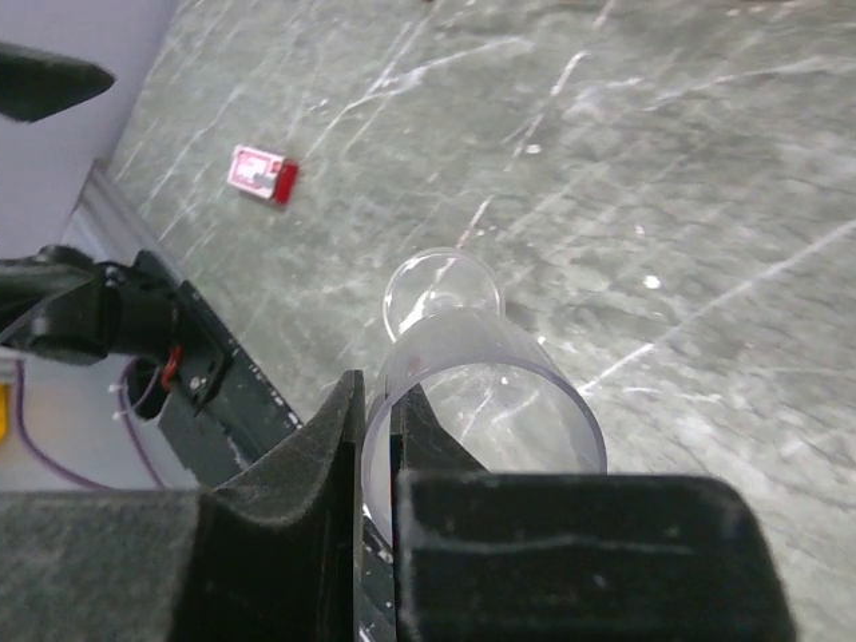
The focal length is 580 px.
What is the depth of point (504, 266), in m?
0.357
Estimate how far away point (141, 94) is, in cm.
67.1
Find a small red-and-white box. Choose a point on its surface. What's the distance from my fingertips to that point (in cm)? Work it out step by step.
Where the fingertips would meet: at (386, 391), depth ≈ 14.9 cm
Small red-and-white box: at (262, 173), depth ≈ 48.7 cm
Forward = object depth − fingertip depth = 48.7 − 14.9 = 33.8 cm
Right of the fingertips ≈ -11.7 cm
Down from the fingertips ≈ -14.1 cm
Distance = √(forward² + right² + down²) = √(33.8² + (-11.7)² + (-14.1)²) = 38.4 cm
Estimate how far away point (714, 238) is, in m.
0.288
